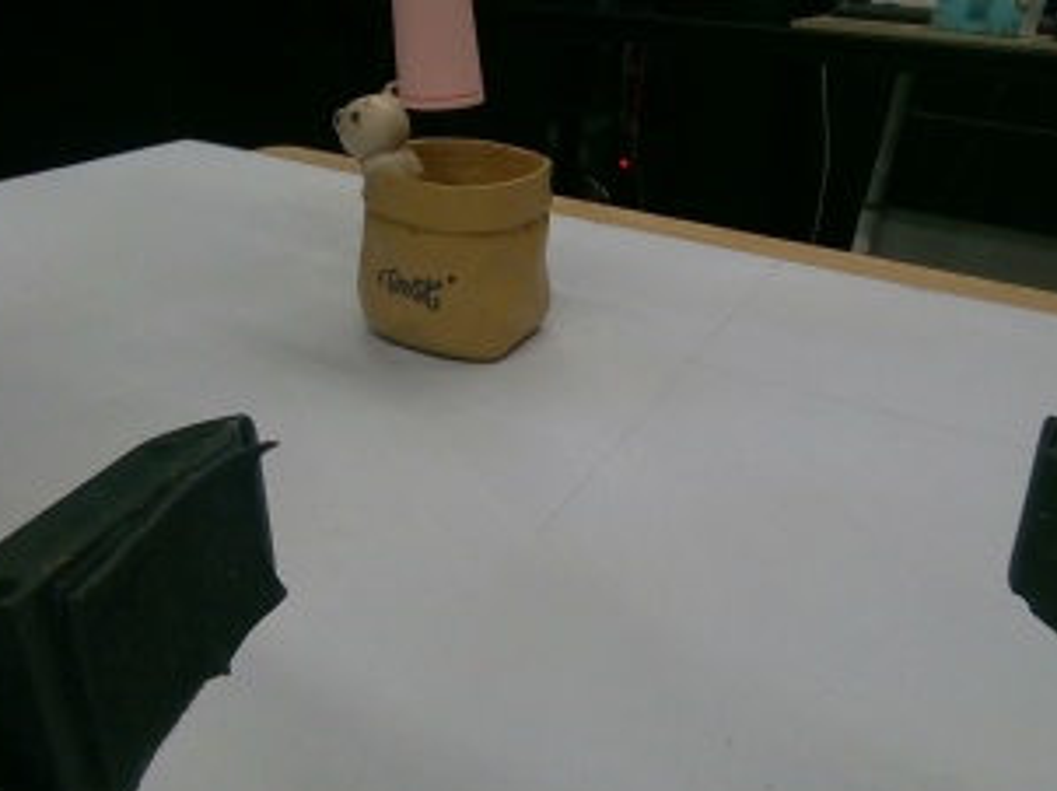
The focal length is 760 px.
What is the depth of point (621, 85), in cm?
192.5
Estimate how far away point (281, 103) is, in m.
1.396
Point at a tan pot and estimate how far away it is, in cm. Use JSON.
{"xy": [456, 288], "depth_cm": 30.6}
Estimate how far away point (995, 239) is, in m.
1.526
